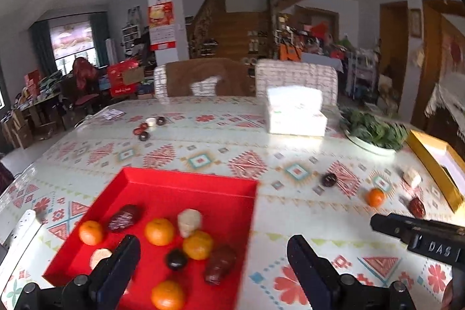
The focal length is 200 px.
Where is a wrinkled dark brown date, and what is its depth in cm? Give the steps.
Position in the image: (223, 258)
Edges: (208, 260), (231, 269)
Size in pixels = sqrt((231 - 208)**2 + (269 - 260)**2) = 25 px
True size ~ 2.6 cm
Depth = focal length * true size / size in pixels = 200 * 2.6 / 25 = 20.8 cm
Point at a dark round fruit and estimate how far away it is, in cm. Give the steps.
Position in the image: (175, 260)
Edges: (168, 252), (183, 267)
Size in pixels = sqrt((183 - 168)**2 + (267 - 252)**2) = 21 px
True size ~ 2.3 cm
Depth = focal length * true size / size in pixels = 200 * 2.3 / 21 = 21.9 cm
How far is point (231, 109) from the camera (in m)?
0.612
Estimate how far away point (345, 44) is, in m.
3.077
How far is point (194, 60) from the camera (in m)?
0.864
